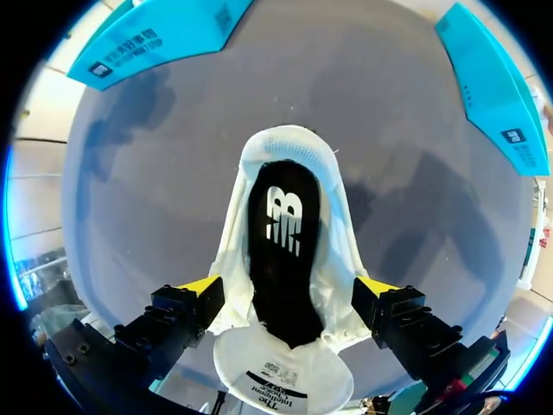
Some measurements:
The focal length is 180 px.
Camera distance of the surface at column 187, row 80? Report lengths in cm.
The camera sees the surface at column 187, row 80 at a depth of 17.3 centimetres.
Please tell me the depth of the surface at column 159, row 209 as seen from the camera. Report lengths in cm.
The surface at column 159, row 209 is at a depth of 19.4 centimetres.
Say how far the surface at column 178, row 257 is from the surface at column 159, row 209. Report lengths in cm.
Going straight from the surface at column 178, row 257 to the surface at column 159, row 209 covers 6.7 centimetres.
what depth is the surface at column 168, row 160 at
Report lengths in cm.
In camera coordinates, the surface at column 168, row 160 has a depth of 18.7 centimetres.
Quick one: depth of the surface at column 257, row 114? Report lengths in cm.
The surface at column 257, row 114 lies at roughly 17.9 centimetres from the camera.
I want to know how far the surface at column 409, row 197 is from the camera. Report lengths in cm.
The camera is separated from the surface at column 409, row 197 by 18.5 centimetres.
